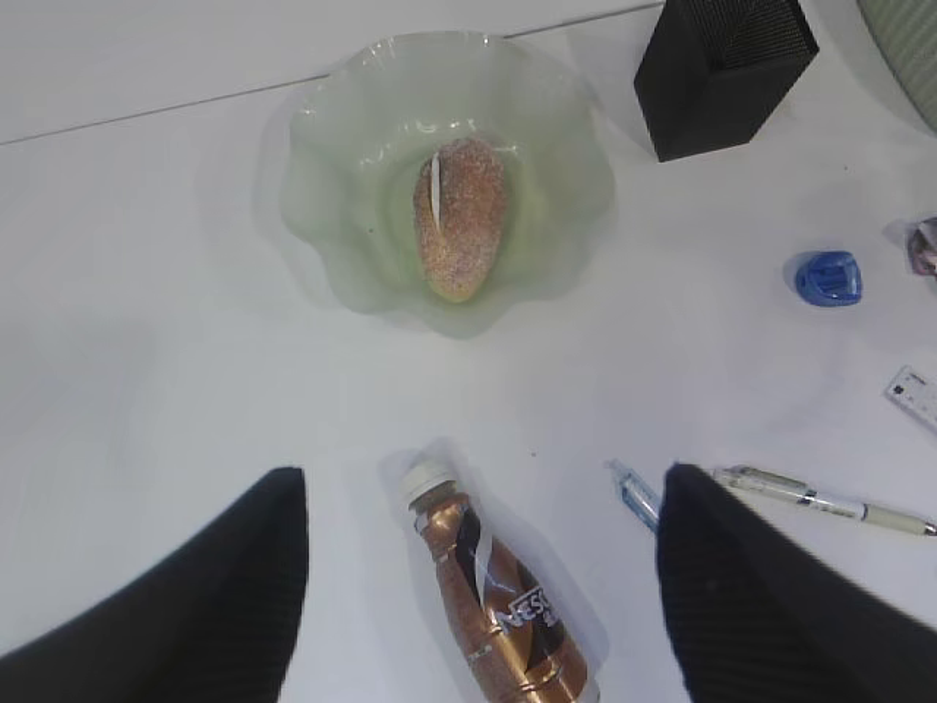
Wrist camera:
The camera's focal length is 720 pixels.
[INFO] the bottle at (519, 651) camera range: 38.7 centimeters.
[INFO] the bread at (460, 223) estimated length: 10.7 centimeters.
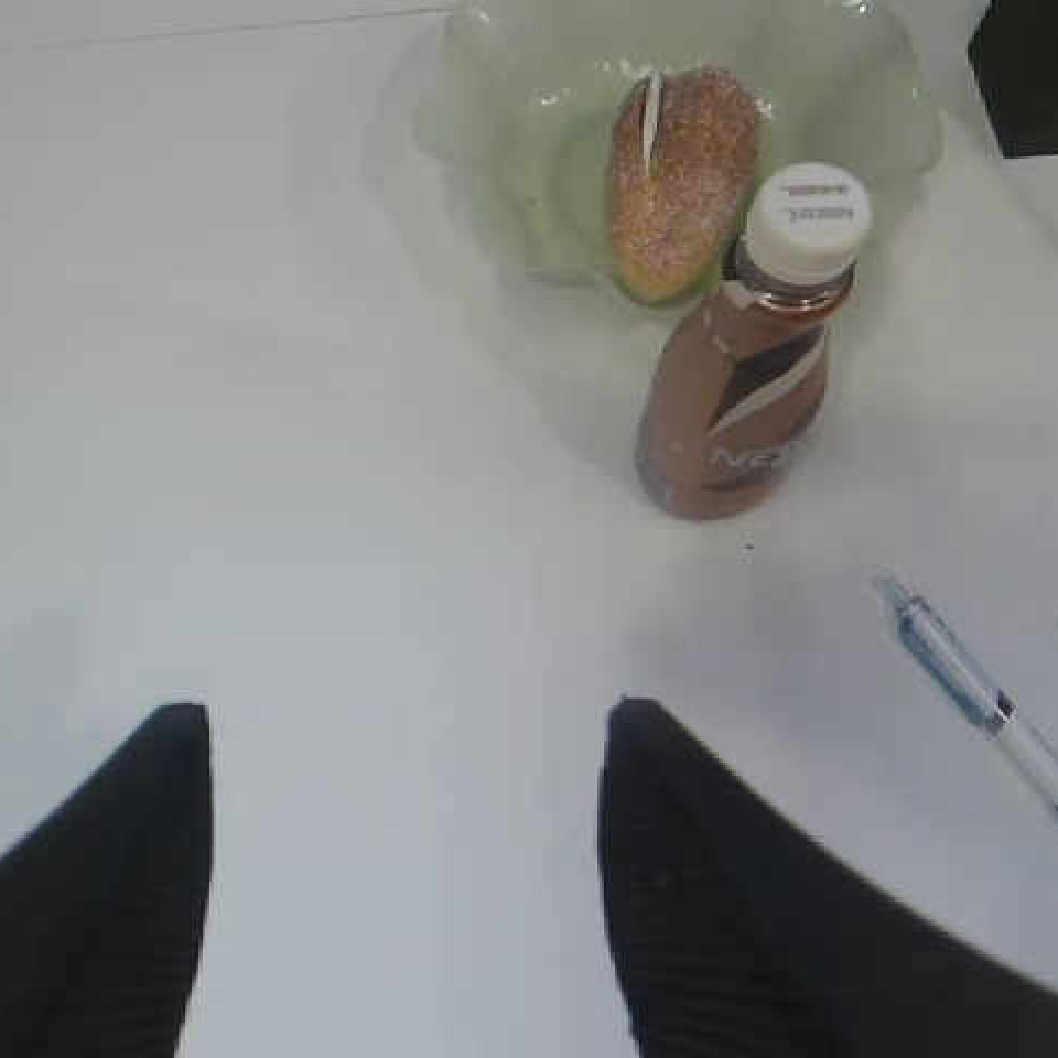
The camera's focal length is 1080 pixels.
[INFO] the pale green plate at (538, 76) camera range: 52.3 centimeters.
